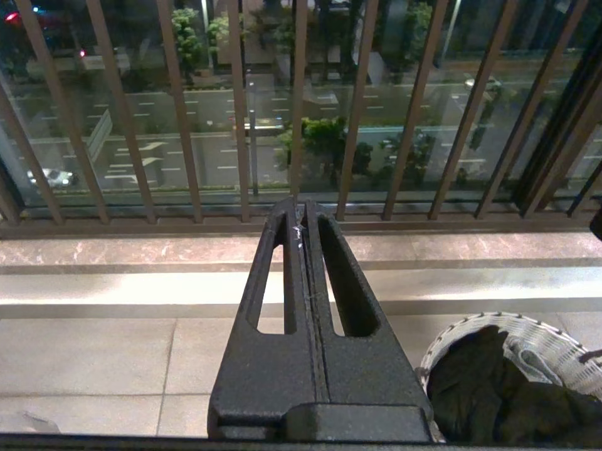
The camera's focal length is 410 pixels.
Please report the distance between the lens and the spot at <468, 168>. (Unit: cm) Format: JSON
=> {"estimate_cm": 111.0}
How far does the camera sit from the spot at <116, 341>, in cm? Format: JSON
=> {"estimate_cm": 119.4}
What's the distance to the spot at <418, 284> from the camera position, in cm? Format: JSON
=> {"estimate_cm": 124.2}
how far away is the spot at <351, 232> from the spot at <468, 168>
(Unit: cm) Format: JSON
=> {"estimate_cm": 34.2}
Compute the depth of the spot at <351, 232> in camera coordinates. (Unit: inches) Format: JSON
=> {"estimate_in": 45.8}
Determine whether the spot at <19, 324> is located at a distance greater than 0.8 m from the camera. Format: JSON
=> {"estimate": true}
